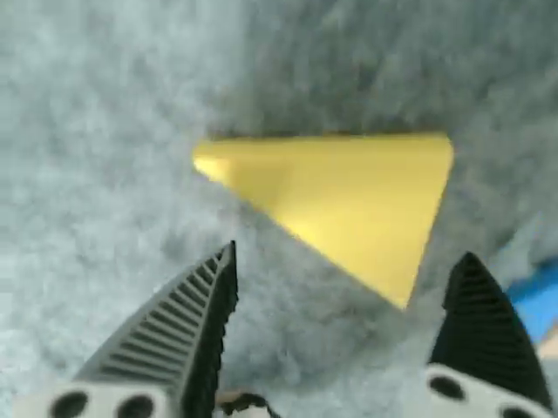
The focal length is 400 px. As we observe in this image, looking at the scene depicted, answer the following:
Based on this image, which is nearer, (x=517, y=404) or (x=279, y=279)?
(x=517, y=404)

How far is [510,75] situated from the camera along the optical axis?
3.23 inches

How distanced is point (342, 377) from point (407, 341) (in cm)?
4.5

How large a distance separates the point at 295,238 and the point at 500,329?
0.198 feet

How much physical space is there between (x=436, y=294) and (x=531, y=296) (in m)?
0.03

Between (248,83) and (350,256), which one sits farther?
(350,256)

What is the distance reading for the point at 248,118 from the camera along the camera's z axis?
0.10 meters

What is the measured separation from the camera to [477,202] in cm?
10.4

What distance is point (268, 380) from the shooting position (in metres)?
0.20

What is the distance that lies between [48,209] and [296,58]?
0.326 feet

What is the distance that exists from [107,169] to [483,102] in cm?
10.0

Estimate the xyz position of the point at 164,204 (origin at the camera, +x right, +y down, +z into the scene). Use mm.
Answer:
(-33, 0, 123)

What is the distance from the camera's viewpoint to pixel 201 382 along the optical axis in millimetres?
85

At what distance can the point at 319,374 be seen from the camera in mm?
189

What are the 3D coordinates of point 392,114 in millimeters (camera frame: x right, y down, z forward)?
(28, -21, 92)

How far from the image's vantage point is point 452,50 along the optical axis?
8.1 centimetres

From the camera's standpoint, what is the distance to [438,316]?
5.61 inches

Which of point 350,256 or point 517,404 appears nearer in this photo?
point 517,404

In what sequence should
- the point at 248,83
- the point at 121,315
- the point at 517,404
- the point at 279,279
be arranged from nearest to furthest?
the point at 517,404 < the point at 248,83 < the point at 279,279 < the point at 121,315

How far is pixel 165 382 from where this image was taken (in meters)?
0.08

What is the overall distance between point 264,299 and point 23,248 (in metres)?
0.09

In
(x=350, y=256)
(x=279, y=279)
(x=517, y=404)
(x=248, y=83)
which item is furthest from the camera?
(x=279, y=279)

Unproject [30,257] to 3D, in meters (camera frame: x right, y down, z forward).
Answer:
(-0.094, 0.021, 0.155)
